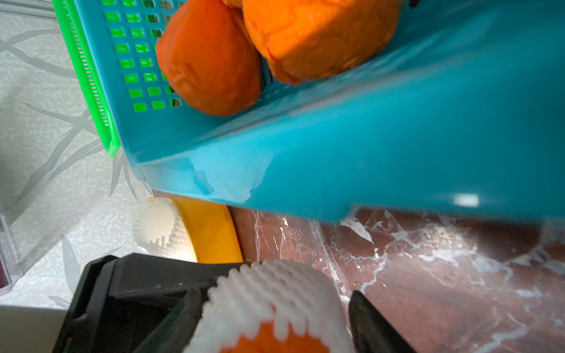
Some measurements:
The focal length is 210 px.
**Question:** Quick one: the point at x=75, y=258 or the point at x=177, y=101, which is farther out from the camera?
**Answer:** point at x=75, y=258

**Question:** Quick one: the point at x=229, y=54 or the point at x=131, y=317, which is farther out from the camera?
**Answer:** point at x=229, y=54

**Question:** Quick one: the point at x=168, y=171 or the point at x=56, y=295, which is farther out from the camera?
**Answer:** point at x=56, y=295

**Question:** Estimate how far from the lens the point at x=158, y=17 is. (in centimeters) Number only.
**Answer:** 17.0

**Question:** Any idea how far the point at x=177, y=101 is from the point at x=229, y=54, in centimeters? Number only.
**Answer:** 7.9

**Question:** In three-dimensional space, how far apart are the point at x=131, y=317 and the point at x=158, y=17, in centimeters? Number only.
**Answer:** 20.6

